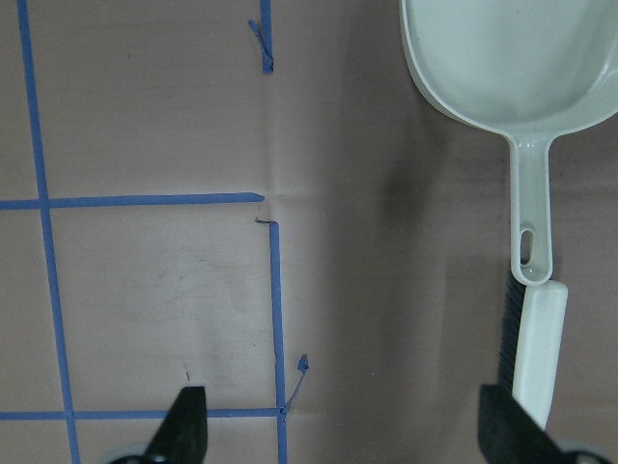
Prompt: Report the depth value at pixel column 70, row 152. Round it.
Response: Its depth is about 47 centimeters.

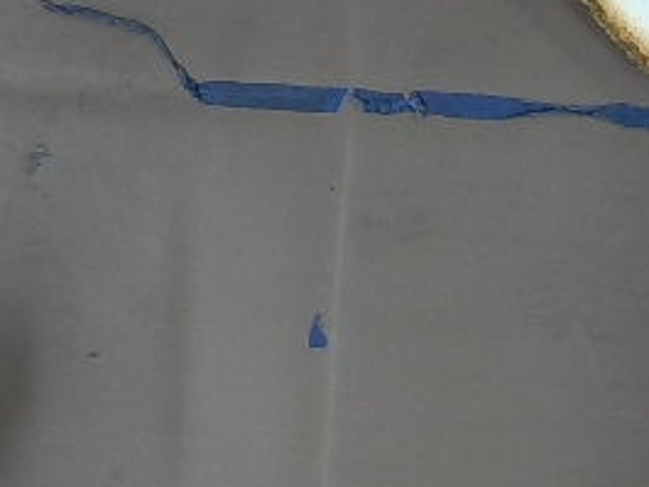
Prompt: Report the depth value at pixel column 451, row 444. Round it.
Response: Its depth is about 48 centimeters.

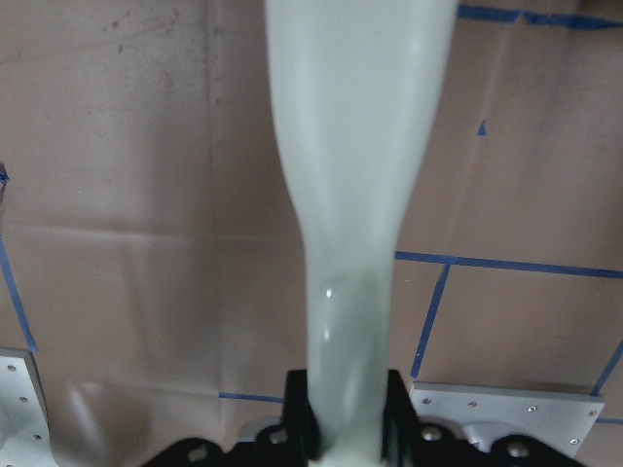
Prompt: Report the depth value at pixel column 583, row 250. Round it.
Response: Its depth is about 48 centimeters.

